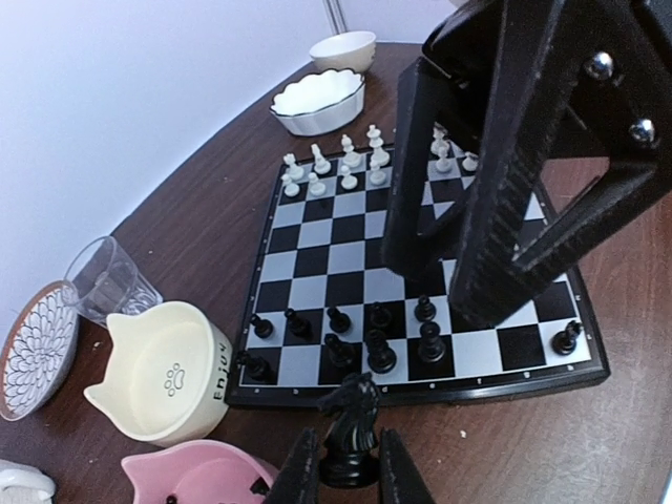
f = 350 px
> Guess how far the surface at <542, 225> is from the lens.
around 26.6 cm
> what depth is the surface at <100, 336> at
around 35.0 cm
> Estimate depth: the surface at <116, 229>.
around 48.4 cm
